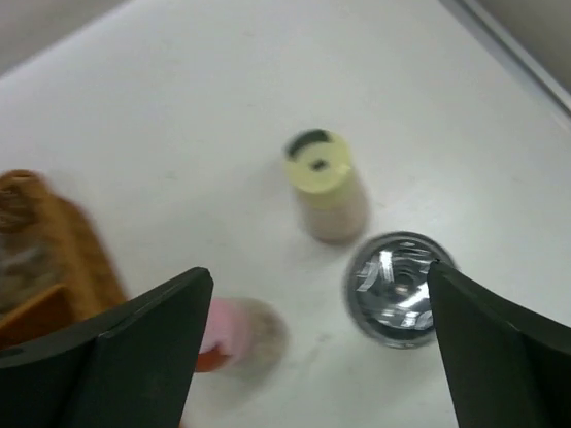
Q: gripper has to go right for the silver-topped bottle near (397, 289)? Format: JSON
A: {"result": true}
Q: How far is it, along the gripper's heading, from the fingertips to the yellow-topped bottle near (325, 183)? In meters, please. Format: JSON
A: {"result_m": 0.11}
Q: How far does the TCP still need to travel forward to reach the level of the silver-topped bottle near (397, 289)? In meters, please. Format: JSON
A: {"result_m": 0.03}
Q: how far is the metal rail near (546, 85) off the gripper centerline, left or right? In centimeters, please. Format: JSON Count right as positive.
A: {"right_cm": 22}
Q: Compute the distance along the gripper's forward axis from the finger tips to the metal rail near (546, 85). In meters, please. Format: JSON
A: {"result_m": 0.27}
